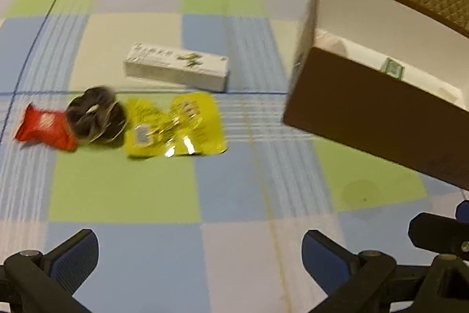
Input: Hit the red packet at (45, 128) sideways toward the farthest side edge of the frame. Which way is that, left or right?
(1) left
(2) right
Output: 2
Input: Starting at the middle of the photo, does the path to the red packet at (45, 128) head towards or away from the right border?
(1) away from
(2) towards
Output: 1
